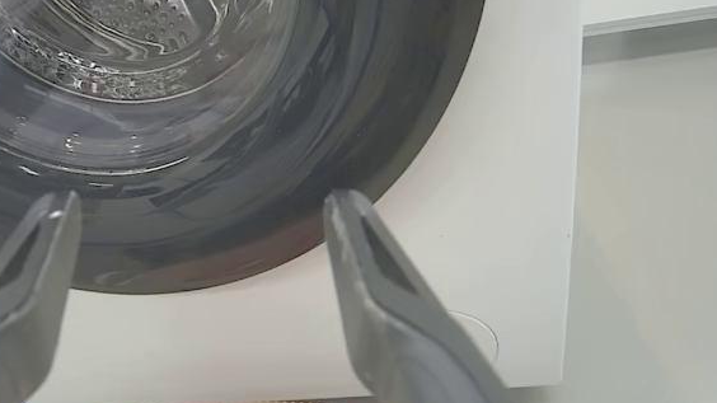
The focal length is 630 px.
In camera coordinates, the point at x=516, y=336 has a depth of 57.9 centimeters.
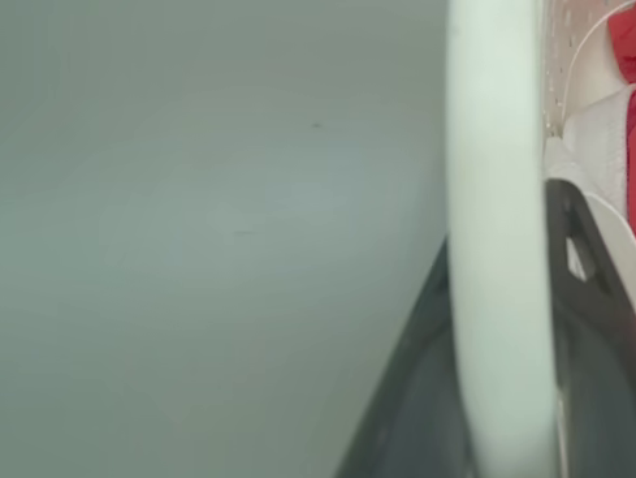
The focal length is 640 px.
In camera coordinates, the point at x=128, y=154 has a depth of 37.8 centimeters.
